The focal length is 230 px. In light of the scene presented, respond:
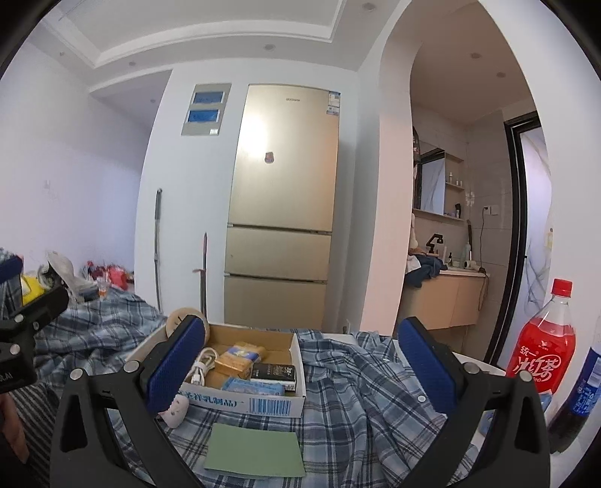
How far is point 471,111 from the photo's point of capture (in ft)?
4.606

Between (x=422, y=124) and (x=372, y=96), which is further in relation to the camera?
(x=422, y=124)

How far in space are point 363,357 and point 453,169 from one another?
2.071 meters

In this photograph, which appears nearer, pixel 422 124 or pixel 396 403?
pixel 396 403

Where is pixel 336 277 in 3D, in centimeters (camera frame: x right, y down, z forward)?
(27.8, 20.3, 170.2)

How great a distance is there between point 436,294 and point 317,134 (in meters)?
1.188

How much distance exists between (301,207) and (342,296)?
837 millimetres

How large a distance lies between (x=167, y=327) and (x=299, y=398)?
0.258 meters

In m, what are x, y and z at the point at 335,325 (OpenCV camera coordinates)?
(0.283, 0.584, 1.731)

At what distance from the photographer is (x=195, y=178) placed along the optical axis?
1532 mm

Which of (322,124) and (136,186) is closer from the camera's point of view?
(322,124)

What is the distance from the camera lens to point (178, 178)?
151.7 cm

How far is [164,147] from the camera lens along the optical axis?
1478mm

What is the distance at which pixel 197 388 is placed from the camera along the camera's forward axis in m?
0.215

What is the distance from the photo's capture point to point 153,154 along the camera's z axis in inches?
58.03

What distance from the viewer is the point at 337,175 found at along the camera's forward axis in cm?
163.1

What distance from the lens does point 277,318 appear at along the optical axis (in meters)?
1.145

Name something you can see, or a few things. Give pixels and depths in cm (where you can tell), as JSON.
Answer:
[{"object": "dark blue bottle", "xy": [580, 398]}, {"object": "green cloth", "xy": [255, 452]}, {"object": "plaid shirt", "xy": [349, 379], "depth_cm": 32.1}, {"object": "red drink bottle", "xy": [545, 345]}]
